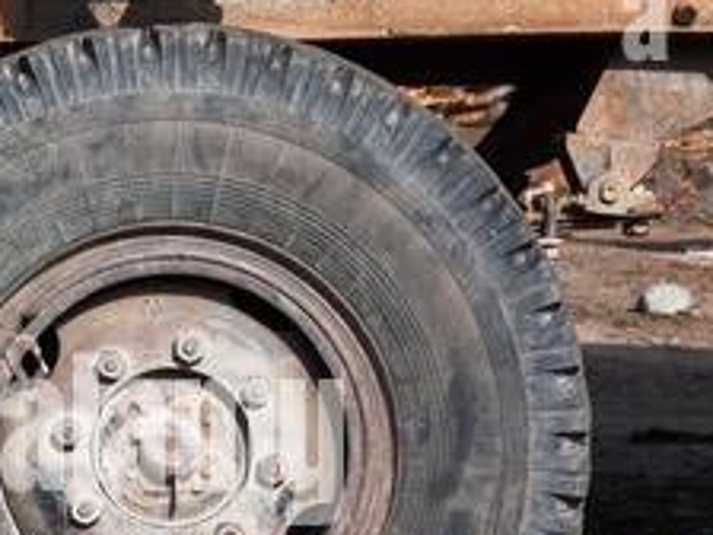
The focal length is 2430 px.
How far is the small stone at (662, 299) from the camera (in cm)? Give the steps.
Edge pixels: (636, 300), (695, 300)
Real size ≈ 30.1 cm
Size in pixels = 695 - 636 = 59 px
Depth = focal length × real size / size in pixels = 2430 × 30.1 / 59 = 1239.7 cm
